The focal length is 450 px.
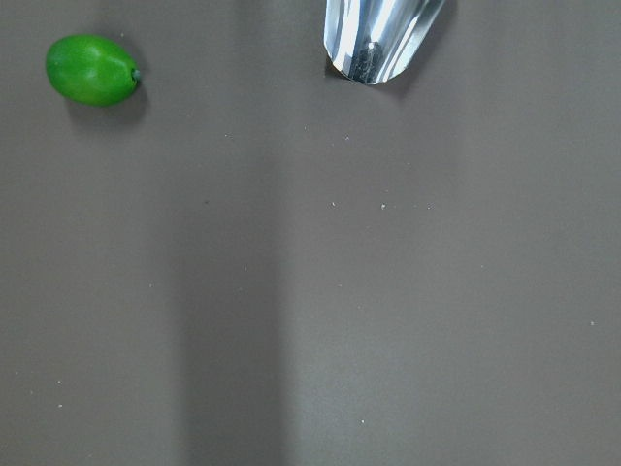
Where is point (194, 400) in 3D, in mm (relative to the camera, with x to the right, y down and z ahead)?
(-101, 146, 388)

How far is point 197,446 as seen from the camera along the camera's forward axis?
1.277 feet

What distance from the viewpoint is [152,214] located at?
1.266 feet

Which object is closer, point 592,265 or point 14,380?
point 592,265

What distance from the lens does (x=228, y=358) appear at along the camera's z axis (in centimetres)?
38.5

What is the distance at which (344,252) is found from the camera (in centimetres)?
37.6

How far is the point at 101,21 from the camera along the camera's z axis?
0.386m

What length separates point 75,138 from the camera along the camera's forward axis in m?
0.389

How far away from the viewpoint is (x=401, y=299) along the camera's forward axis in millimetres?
375

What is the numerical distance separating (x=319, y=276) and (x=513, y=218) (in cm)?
16.6

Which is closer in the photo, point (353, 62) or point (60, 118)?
point (353, 62)

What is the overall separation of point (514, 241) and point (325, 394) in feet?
0.665

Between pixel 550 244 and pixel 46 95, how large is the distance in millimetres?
446

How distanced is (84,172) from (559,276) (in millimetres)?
409

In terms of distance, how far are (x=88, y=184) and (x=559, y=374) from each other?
0.428 metres

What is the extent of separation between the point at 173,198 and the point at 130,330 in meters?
0.121

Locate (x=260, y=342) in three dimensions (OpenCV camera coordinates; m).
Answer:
(-0.044, 0.094, 0.383)

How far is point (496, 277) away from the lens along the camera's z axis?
36.9 cm

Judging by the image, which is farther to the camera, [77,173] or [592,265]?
[77,173]

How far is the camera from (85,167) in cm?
38.9

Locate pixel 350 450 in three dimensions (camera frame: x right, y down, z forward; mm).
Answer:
(33, 186, 381)
